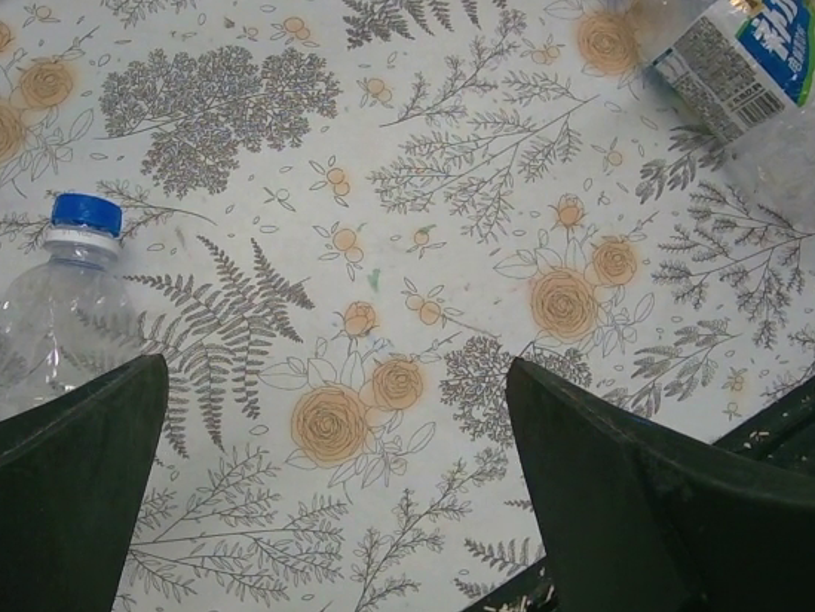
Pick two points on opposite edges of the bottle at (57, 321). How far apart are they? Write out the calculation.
Real size ≈ 7.2 cm
Opposite edges: (2, 303), (140, 349)
Apparent size = sqrt((140 - 2)^2 + (349 - 303)^2) = 145 px
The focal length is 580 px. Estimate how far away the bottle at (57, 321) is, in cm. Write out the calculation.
Distance from the camera = focal length * real size / apparent size = 580 * 7.2 / 145 = 28.8 cm
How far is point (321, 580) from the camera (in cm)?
28.5
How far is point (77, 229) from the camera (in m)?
0.257
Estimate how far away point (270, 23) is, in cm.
33.6
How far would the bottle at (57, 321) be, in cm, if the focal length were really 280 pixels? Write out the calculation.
Distance from the camera = focal length * real size / apparent size = 280 * 7.2 / 145 = 13.9 cm
